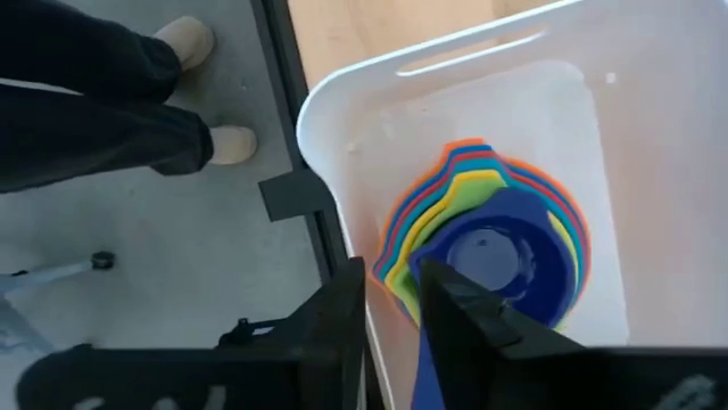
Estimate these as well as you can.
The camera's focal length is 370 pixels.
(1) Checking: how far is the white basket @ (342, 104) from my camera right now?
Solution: 15.2 cm.
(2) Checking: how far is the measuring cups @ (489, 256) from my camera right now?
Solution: 13.6 cm.
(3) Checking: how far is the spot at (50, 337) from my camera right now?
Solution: 118.7 cm.
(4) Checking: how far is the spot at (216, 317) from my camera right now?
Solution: 108.8 cm.
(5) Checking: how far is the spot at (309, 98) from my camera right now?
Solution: 12.0 cm.
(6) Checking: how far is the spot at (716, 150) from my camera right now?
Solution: 17.8 cm.
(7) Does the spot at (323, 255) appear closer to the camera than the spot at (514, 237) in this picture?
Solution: No.
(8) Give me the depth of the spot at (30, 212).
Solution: 110.5 cm.
